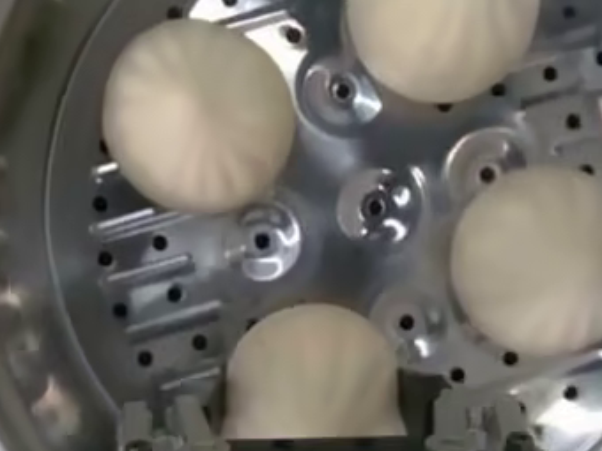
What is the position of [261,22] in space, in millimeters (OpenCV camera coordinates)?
(-17, -85, 251)

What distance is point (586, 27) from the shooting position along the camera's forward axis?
0.229 m

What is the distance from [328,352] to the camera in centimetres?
22.4

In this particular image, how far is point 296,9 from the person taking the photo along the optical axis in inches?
9.76

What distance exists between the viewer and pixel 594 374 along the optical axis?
24.5 cm

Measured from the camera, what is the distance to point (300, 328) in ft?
0.752

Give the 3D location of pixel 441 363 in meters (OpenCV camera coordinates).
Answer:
(0.061, 0.060, 0.249)

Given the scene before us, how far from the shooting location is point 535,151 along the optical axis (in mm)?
228

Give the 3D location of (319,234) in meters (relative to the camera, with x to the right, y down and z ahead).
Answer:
(0.008, 0.004, 0.243)

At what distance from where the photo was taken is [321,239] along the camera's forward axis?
0.243 m

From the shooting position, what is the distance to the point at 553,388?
0.246m

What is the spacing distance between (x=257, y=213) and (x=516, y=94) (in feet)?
0.361

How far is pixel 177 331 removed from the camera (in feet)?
0.799
